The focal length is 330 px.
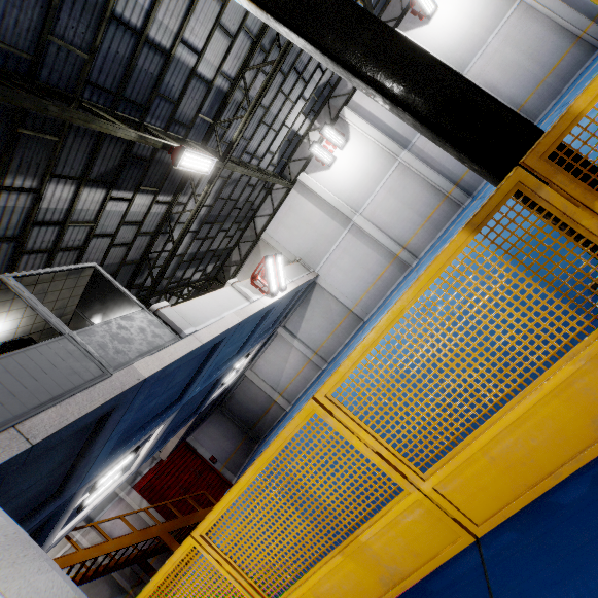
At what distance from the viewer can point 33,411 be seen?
502cm

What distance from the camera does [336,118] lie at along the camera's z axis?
1706 centimetres

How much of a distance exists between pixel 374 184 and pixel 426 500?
16.9 metres

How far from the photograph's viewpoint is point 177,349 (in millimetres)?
7690

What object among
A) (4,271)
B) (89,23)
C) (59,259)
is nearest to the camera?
(89,23)

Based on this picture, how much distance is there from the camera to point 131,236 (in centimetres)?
1208

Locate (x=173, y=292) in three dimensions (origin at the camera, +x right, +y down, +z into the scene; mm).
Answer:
(-6772, -365, 18021)

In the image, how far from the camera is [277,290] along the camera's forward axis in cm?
1335

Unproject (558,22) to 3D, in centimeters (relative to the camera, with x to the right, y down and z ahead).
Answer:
(1114, -1189, 1343)

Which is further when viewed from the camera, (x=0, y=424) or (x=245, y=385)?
(x=245, y=385)

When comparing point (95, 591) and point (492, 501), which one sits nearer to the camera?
point (492, 501)

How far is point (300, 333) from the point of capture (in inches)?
814

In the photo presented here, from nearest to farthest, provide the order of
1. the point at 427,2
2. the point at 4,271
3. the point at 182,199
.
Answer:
1. the point at 4,271
2. the point at 182,199
3. the point at 427,2

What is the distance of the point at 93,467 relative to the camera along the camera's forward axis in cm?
785

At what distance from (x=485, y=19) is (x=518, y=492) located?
19668 mm

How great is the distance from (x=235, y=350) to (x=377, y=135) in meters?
12.7

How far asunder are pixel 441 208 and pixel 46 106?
52.1ft

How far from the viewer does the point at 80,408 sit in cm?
542

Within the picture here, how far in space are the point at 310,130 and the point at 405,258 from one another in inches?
341

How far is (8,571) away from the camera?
3793mm

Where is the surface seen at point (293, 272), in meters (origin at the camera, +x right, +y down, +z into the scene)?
(-0.25, -1.41, 17.07)

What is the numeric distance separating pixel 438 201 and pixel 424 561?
16.7m
